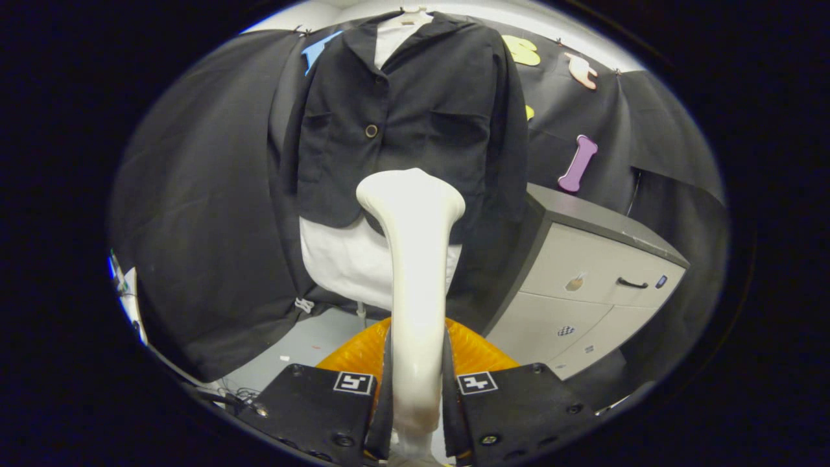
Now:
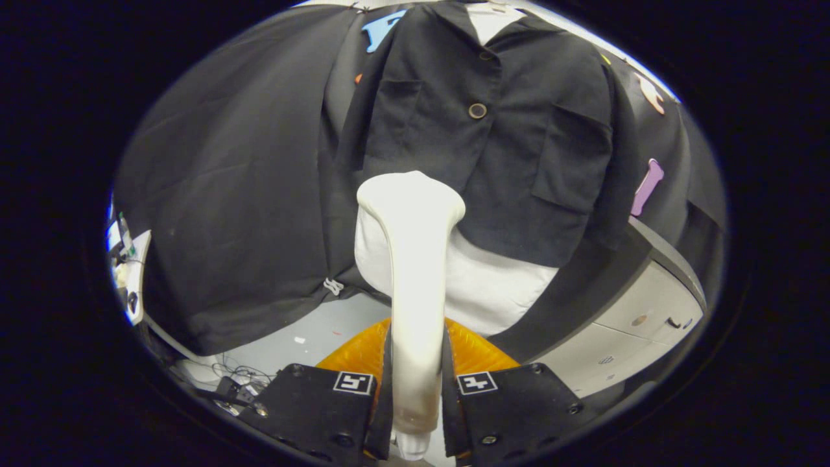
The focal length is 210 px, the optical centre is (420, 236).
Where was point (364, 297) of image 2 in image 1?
[336, 311]
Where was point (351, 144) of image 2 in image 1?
[290, 171]
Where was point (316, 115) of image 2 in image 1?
[263, 144]
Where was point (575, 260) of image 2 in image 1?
[488, 237]
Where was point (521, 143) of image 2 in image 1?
[407, 150]
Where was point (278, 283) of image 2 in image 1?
[254, 308]
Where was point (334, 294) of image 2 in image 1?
[307, 312]
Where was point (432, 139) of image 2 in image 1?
[341, 160]
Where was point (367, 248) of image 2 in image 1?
[312, 253]
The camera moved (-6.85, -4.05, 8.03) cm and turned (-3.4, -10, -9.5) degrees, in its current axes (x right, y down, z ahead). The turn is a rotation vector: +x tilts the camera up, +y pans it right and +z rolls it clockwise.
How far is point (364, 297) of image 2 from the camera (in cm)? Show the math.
Same point in image 1: (336, 311)
Lens distortion: too large to triangulate
Depth by eye ≈ 138.1 cm
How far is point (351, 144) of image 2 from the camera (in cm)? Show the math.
Same point in image 1: (290, 171)
Lens distortion: too large to triangulate
Depth by eye ≈ 31.3 cm
